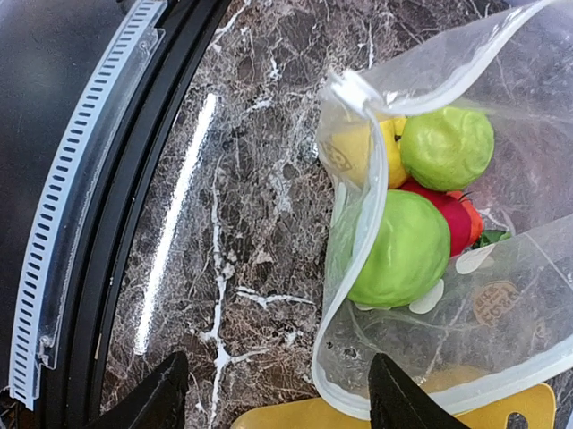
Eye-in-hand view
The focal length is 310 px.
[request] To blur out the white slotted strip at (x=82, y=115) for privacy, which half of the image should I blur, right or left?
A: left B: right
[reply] A
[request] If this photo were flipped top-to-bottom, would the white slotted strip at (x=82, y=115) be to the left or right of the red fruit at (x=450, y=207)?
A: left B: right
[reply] A
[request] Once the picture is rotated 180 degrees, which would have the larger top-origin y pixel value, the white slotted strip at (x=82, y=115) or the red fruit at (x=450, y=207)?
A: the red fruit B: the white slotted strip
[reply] B
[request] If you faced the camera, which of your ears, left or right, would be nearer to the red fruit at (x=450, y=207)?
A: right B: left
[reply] B
